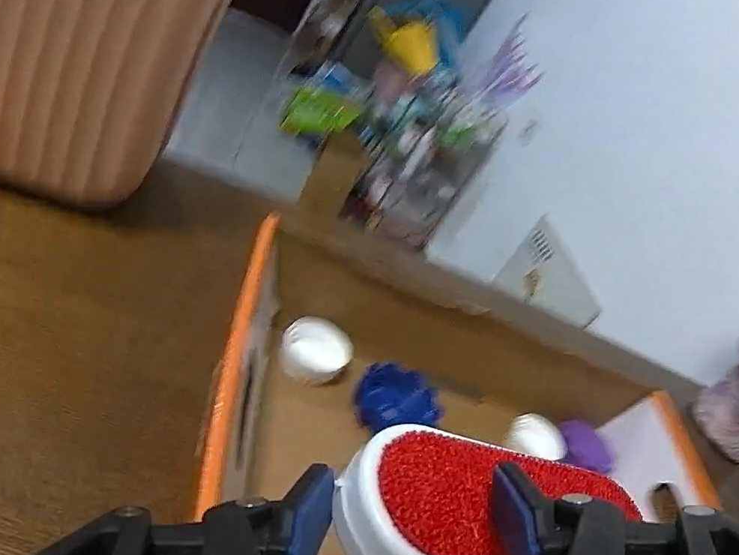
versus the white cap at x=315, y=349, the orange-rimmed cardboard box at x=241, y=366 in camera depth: closer
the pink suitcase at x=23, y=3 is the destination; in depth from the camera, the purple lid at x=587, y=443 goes closer
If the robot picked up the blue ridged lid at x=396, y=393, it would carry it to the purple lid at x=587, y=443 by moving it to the right in the frame.
